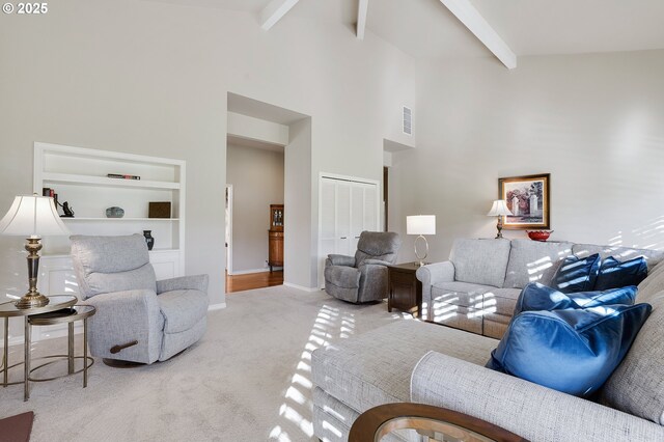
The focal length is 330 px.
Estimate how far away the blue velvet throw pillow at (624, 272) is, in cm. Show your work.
Opposite edges: (598, 272), (648, 272)
True size ≈ 33.8 cm
Apparent size = 648 - 598 = 50 px
Depth = focal length * true size / apparent size = 330 * 33.8 / 50 = 223.1 cm
